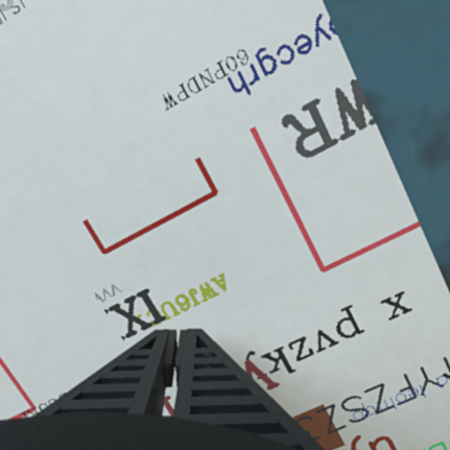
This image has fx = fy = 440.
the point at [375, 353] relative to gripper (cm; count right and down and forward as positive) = 6.6, 1.3, 1.7
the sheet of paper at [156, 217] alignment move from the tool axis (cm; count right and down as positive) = -0.8, -3.3
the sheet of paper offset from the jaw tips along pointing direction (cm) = 2.0
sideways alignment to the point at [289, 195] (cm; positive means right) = 3.4
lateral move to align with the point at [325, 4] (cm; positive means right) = 4.2
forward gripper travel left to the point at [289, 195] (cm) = 1.8
